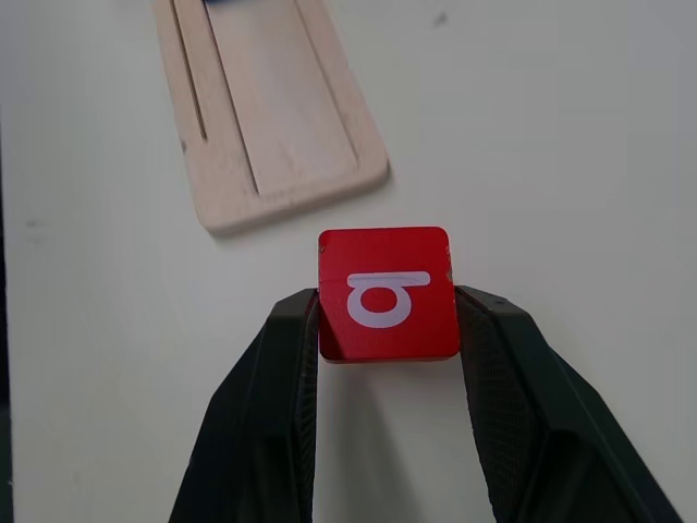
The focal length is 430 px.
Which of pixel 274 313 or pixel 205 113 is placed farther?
pixel 205 113

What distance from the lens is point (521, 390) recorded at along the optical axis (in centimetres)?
6.5

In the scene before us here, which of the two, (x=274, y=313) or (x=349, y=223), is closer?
(x=274, y=313)

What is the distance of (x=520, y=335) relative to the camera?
0.073m

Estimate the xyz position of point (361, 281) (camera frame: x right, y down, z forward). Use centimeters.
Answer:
(0.5, 0.5, 10.1)

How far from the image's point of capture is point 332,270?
0.335 ft

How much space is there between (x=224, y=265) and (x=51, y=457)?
0.072 meters

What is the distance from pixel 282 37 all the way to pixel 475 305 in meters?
0.125

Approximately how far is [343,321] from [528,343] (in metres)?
0.040

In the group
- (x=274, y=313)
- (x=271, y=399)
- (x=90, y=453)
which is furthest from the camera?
(x=90, y=453)

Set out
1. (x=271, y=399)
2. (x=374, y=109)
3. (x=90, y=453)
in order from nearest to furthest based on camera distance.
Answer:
(x=271, y=399)
(x=90, y=453)
(x=374, y=109)

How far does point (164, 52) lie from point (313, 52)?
0.056 metres

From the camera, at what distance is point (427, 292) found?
0.326 ft

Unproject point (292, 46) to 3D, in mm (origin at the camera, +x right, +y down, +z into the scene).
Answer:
(-18, -78, 157)

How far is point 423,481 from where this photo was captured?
11.6 centimetres

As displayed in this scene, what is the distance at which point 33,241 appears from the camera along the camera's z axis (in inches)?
5.63

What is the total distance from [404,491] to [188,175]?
117 mm

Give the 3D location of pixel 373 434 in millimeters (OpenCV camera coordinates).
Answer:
(9, 49, 121)

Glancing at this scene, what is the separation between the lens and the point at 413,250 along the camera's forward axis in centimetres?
10.3

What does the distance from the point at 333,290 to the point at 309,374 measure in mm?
29

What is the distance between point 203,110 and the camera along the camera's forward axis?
150mm

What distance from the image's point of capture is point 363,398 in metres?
0.123

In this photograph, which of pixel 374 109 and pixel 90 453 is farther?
pixel 374 109
